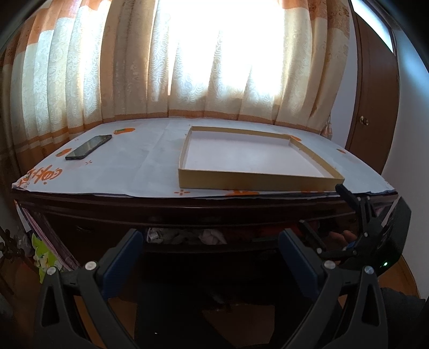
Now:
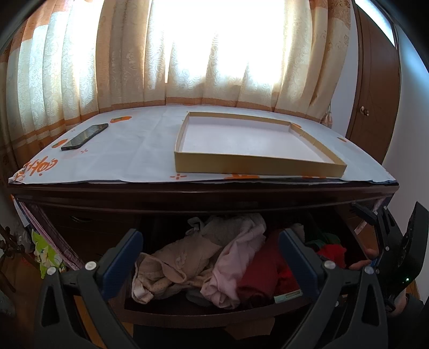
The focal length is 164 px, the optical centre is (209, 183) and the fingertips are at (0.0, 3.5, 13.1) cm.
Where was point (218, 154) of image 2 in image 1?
[220, 172]
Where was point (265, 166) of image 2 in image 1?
[265, 182]
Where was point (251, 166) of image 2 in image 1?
[252, 182]
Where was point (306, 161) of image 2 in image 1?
[305, 176]
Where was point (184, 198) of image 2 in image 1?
[187, 213]
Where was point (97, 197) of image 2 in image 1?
[102, 209]
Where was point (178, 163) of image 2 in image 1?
[181, 179]
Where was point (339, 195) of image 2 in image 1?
[337, 208]
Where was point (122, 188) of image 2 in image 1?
[126, 202]
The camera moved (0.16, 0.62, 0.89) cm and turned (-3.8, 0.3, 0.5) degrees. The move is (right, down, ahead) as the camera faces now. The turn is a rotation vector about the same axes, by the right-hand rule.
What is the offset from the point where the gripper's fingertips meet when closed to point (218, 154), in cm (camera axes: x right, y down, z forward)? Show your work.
Match in image 1: (220, 172)
Lens distortion: small
With the camera's turn undone = (220, 172) rotated by (3.8, -0.3, -0.5) degrees = (219, 161)
Disparity in y = 161 − 154 = 7 px, too small to triangulate
Depth by eye ≈ 18.8 cm
Right of the camera = (x − centre x) × depth ÷ focal length = (218 − 209) × 18.8 ÷ 164 = 1.0 cm
Down from the camera = (y − centre y) × depth ÷ focal length = (154 − 183) × 18.8 ÷ 164 = -3.3 cm
From the fingertips = (right, down, depth) − fingertips = (1.0, -3.3, 18.8) − (0.0, 3.5, 13.1) = (1.0, -6.8, 5.7) cm
Between the fingers? no
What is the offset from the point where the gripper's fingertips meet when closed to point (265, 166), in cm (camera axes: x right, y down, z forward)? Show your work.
Match in image 1: (265, 182)
Lens distortion: small
With the camera's turn undone = (265, 182) rotated by (3.8, -0.3, -0.5) degrees = (264, 171)
Disparity in y = 171 − 166 = 5 px, too small to triangulate
Depth by eye ≈ 19.7 cm
Right of the camera ≈ 7.0 cm
Down from the camera ≈ -2.1 cm
From the fingertips = (right, down, depth) − fingertips = (7.0, -2.1, 19.7) − (0.0, 3.5, 13.1) = (7.0, -5.6, 6.6) cm
Between the fingers? no
